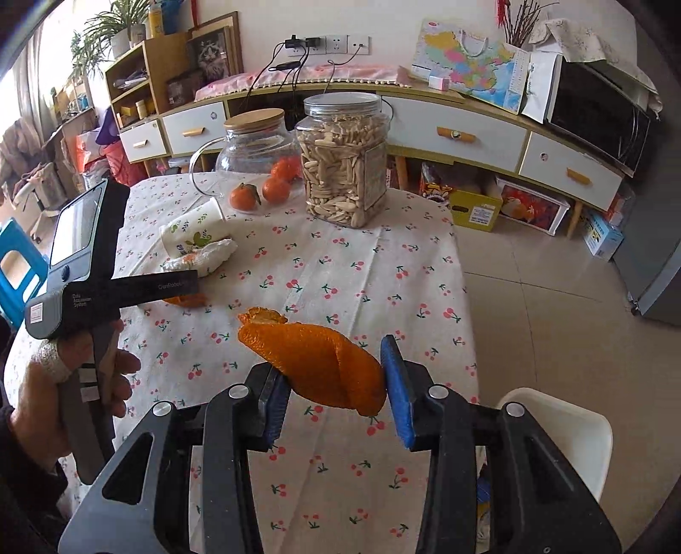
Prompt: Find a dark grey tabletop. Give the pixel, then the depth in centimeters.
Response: I'd need a view that shows the dark grey tabletop, and this one doesn't.

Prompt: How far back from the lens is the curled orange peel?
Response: roughly 9.4 centimeters

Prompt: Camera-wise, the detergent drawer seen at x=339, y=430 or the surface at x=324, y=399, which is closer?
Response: I can't tell, because I don't see any detergent drawer.

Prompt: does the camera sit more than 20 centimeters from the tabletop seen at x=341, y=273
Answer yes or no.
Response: yes

